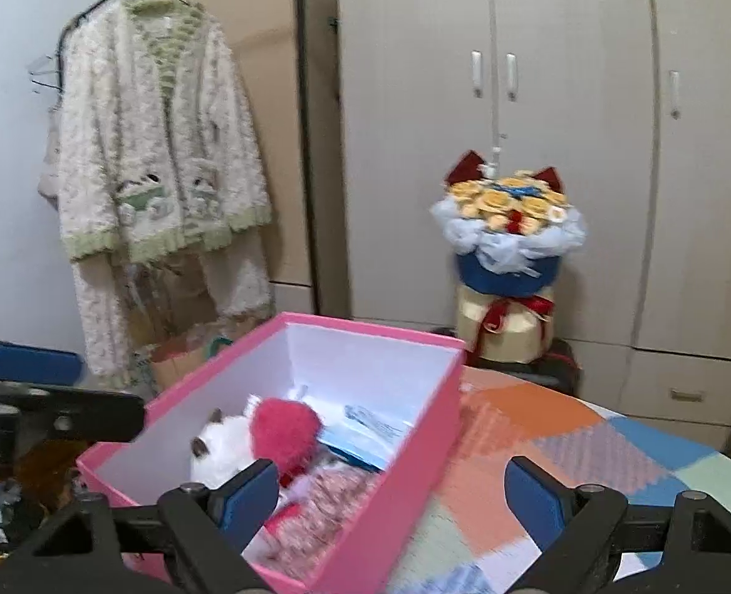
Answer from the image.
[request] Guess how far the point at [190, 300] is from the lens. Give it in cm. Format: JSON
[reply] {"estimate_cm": 150.9}
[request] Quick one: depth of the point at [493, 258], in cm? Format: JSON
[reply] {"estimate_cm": 74.5}
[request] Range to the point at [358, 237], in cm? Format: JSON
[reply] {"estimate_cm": 113.4}
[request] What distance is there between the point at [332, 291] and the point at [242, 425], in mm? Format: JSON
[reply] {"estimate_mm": 1075}
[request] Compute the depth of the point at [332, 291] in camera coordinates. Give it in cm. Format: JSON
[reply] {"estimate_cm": 144.4}
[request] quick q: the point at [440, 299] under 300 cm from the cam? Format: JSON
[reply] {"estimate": true}
